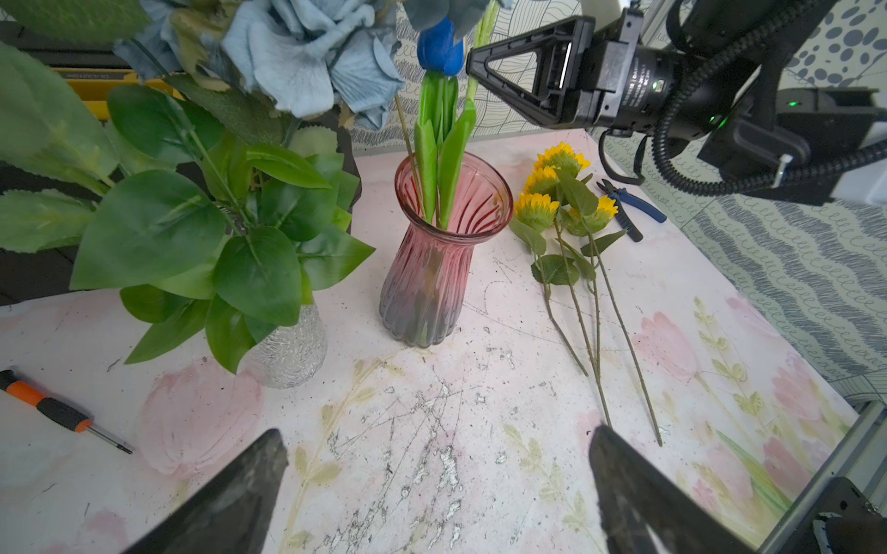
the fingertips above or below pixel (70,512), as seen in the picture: above
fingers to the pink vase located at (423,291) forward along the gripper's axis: 210 mm
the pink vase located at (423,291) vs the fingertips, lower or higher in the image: higher
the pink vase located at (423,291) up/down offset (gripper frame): 73 mm down
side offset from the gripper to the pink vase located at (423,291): 14 mm left
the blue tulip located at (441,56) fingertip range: 218 mm
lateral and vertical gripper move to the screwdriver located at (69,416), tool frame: 339 mm left / 154 mm down
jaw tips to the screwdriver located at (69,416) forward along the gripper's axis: 135 mm
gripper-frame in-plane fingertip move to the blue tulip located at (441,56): 3 mm right / 113 mm up
